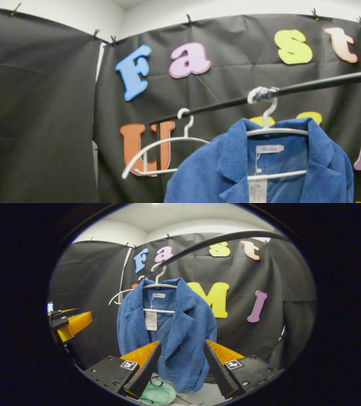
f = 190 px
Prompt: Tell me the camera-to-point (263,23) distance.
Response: About 86.5 cm

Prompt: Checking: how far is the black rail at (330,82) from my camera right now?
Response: About 23.0 cm

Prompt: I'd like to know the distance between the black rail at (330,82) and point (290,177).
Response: About 21.9 cm

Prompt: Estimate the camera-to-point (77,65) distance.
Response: About 94.8 cm

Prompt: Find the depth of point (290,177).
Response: About 28.1 cm

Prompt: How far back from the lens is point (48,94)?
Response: About 75.5 cm

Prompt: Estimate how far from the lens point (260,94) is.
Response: About 33.1 cm

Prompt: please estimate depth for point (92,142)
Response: About 92.0 cm

